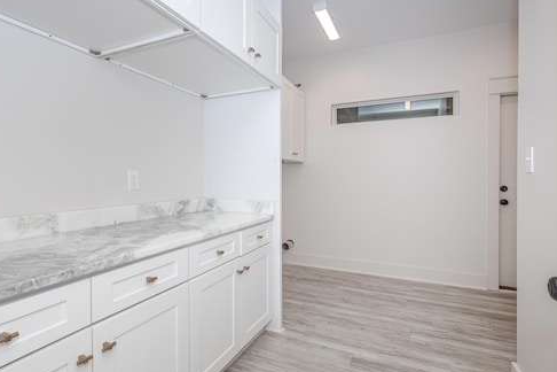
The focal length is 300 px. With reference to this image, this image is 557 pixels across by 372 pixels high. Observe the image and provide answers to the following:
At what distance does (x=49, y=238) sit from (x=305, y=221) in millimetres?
2931

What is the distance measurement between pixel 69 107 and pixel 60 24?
0.35 m

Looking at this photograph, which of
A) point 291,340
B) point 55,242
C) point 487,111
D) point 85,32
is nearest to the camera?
point 55,242

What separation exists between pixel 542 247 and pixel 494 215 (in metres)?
2.02

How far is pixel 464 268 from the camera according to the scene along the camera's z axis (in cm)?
318

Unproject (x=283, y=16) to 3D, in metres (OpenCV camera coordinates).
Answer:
(0.03, -1.53, 2.83)

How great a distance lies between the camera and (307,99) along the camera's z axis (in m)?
3.81

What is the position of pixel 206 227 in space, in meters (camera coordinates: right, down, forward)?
(-0.36, 0.21, 1.48)

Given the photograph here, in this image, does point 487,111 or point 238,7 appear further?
point 487,111

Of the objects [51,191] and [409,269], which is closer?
[51,191]

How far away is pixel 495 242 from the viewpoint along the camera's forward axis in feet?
10.2

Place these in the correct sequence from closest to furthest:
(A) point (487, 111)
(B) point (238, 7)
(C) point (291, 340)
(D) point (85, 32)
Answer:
1. (D) point (85, 32)
2. (B) point (238, 7)
3. (C) point (291, 340)
4. (A) point (487, 111)

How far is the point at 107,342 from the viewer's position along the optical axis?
900mm

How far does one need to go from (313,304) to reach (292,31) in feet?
8.65

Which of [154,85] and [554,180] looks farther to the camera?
[154,85]

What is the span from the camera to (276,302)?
2146mm

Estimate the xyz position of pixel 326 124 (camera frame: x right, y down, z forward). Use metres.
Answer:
(0.56, -0.73, 3.73)

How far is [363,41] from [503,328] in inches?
115

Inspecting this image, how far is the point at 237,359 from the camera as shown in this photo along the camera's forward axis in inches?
70.6

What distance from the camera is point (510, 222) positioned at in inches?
123

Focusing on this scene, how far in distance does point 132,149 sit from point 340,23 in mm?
2308

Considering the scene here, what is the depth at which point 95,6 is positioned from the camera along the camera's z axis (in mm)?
1130

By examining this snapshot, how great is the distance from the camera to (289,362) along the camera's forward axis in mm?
1793
